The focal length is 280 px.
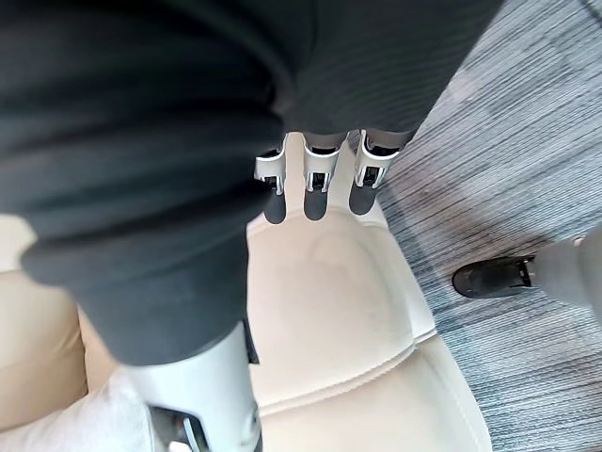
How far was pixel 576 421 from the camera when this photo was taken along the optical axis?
47.3cm

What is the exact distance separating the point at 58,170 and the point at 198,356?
46 millimetres

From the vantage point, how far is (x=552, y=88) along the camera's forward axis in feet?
1.673

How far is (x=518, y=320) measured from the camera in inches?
20.31

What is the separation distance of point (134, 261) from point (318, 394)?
0.275 metres

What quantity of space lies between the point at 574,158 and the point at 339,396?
0.566 meters

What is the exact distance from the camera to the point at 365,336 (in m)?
0.314

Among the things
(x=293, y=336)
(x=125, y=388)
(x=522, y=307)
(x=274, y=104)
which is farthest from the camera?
(x=522, y=307)

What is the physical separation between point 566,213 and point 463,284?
204 millimetres

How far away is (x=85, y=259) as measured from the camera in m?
0.049

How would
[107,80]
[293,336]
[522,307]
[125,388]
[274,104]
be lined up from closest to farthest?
[107,80]
[274,104]
[293,336]
[125,388]
[522,307]

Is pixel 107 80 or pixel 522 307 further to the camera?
pixel 522 307

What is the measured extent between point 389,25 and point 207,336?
7.3 centimetres

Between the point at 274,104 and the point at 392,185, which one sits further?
the point at 392,185

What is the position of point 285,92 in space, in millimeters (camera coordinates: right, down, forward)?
(-2, -32, 63)

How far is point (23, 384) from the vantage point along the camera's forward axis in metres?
0.544

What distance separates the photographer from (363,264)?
39.8cm

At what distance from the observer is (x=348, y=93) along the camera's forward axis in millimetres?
70

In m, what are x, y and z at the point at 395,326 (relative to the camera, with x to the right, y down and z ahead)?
(0.127, 0.110, 0.357)

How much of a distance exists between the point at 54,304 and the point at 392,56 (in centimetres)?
80.9

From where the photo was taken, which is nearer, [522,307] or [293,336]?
[293,336]

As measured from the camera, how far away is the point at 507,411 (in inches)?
20.70

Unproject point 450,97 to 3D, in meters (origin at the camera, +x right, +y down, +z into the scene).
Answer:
(0.320, -0.288, 0.586)
